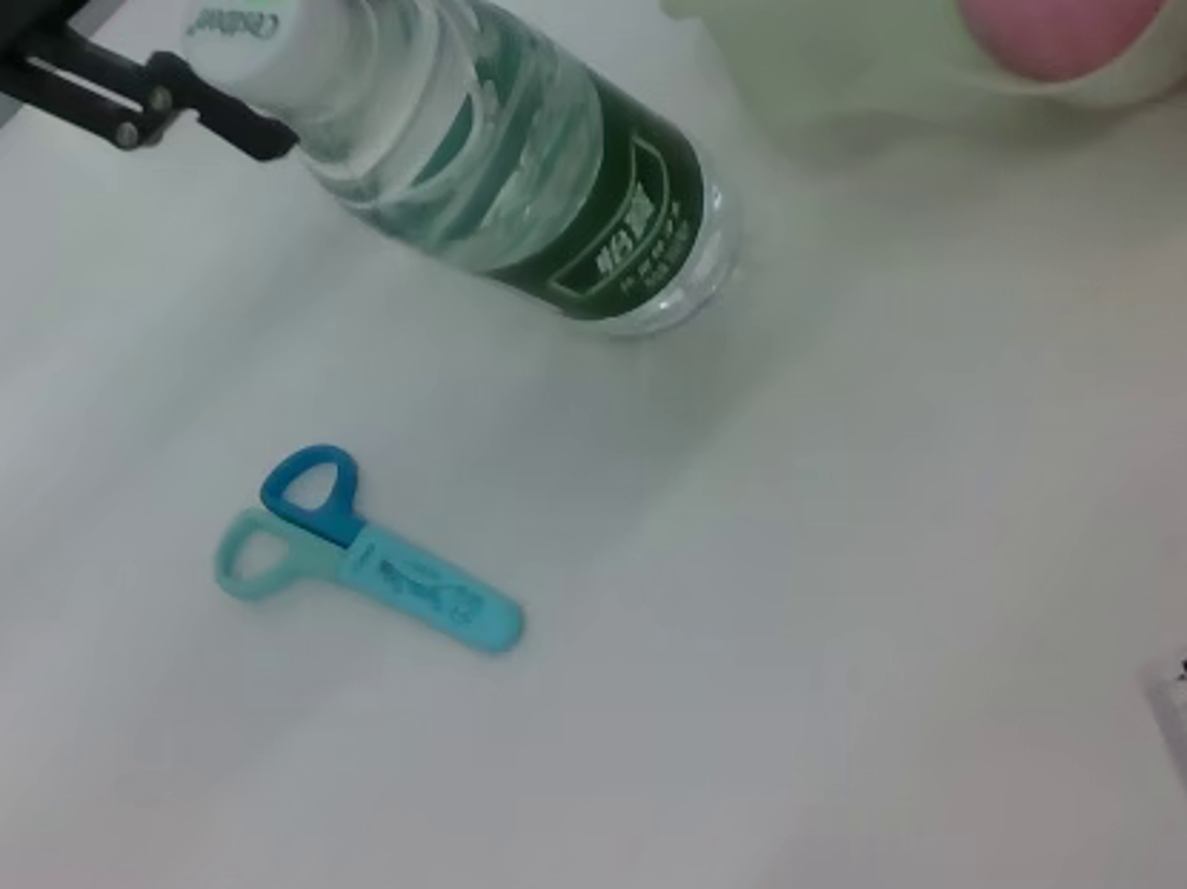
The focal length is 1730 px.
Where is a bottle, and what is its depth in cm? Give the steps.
Location: (441, 118)
Opposite edges: (408, 244), (519, 22)
Span in pixels = √((519 − 408)² + (244 − 22)²) = 248 px
Real span ≈ 5.8 cm
Distance from the camera = focal length × real span / span in pixels = 1730 × 5.8 / 248 = 40.5 cm
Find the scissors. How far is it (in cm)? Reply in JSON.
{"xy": [333, 547], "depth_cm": 48.3}
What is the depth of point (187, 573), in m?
0.53
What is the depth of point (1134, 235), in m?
0.40
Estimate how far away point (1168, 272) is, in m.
0.38
